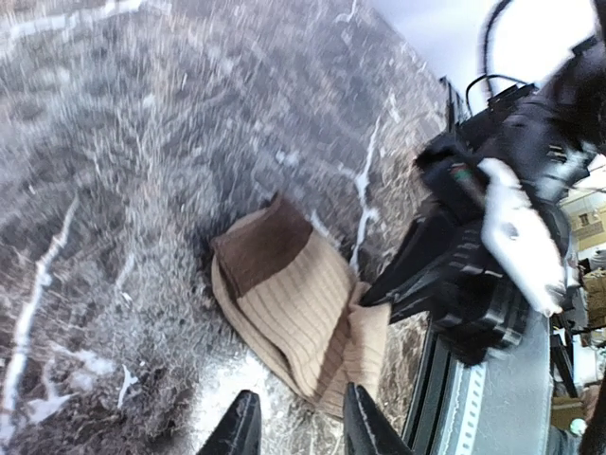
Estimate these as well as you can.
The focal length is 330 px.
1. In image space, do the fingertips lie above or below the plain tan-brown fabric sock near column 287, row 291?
below
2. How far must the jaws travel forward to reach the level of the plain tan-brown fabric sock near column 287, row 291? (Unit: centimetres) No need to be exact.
~7 centimetres
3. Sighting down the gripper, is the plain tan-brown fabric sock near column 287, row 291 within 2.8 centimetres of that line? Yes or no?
yes
